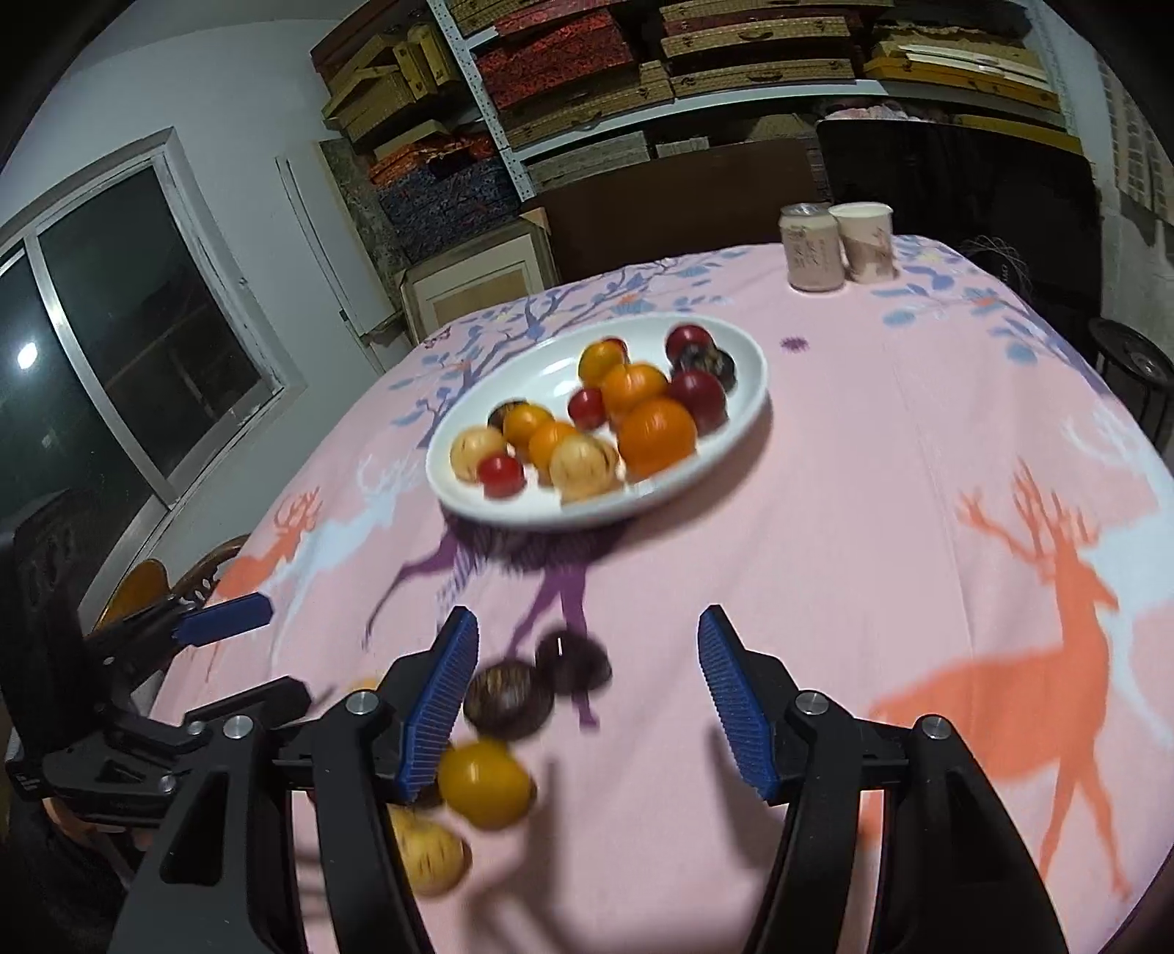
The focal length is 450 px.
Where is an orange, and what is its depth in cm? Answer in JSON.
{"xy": [658, 435], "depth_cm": 24.1}
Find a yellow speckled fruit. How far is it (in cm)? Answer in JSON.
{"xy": [483, 783], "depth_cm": 14.1}
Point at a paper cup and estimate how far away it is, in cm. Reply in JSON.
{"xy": [866, 223], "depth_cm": 33.4}
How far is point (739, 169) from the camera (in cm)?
96.4
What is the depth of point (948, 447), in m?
0.204
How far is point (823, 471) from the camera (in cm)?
23.3
